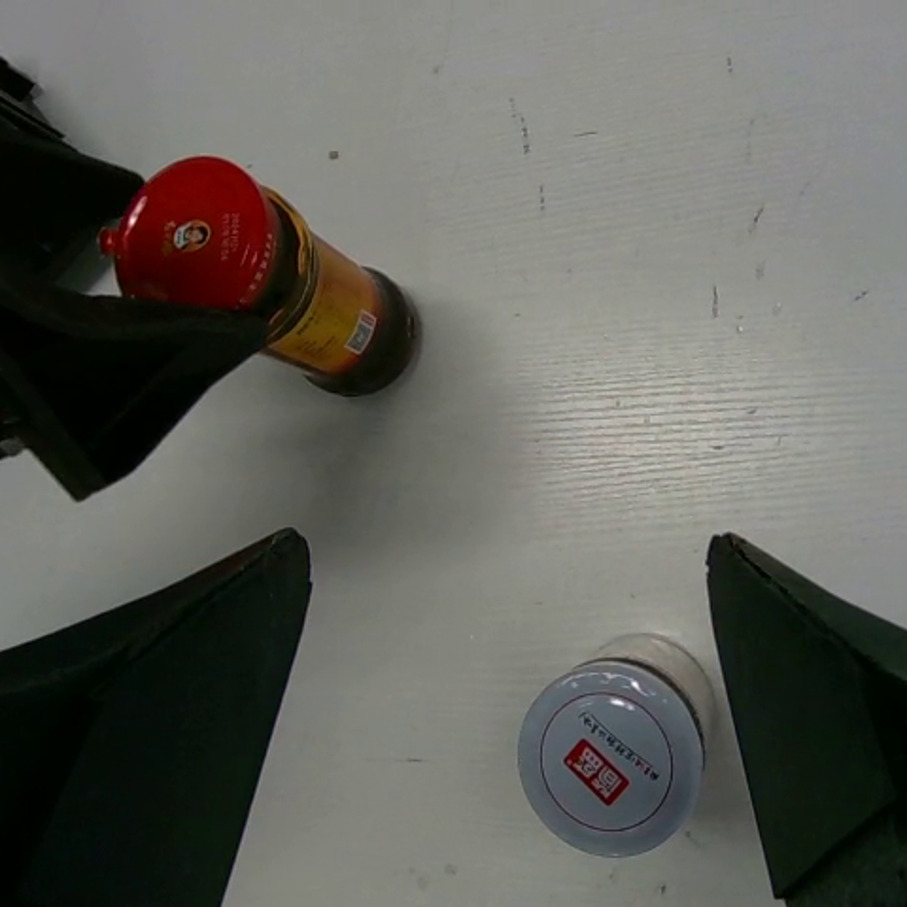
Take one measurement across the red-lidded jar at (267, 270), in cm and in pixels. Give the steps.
Real size: about 14.0 cm
Opposite edges: (131, 206), (416, 341)
Apparent size = sqrt((416 - 131)^2 + (341 - 206)^2) = 315 px
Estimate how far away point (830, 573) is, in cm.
31.9
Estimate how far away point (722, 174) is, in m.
0.350
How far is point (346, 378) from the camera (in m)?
0.354
